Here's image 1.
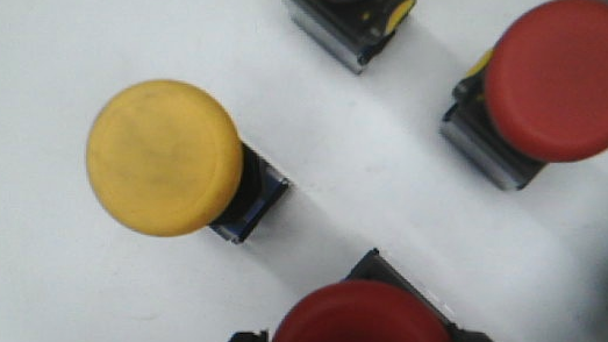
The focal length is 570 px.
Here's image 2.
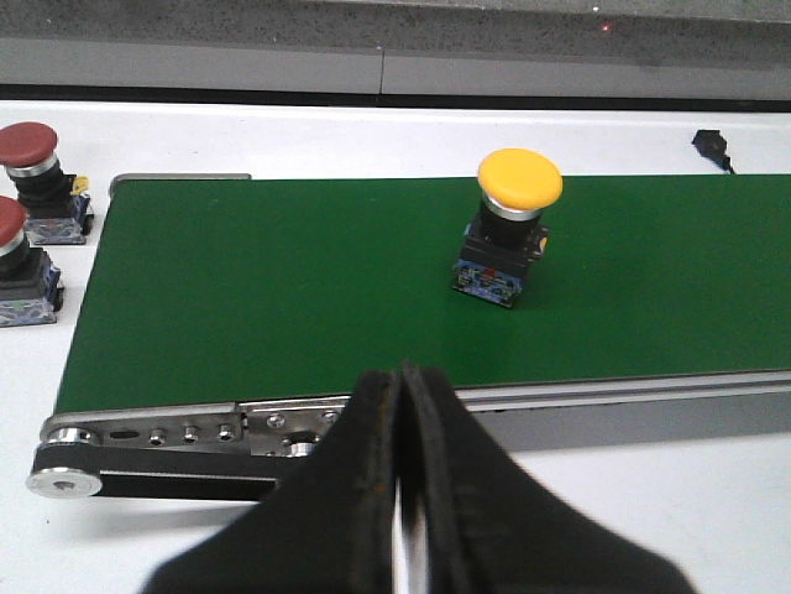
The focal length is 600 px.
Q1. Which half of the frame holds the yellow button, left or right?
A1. right

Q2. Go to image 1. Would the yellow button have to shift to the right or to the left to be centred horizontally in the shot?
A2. right

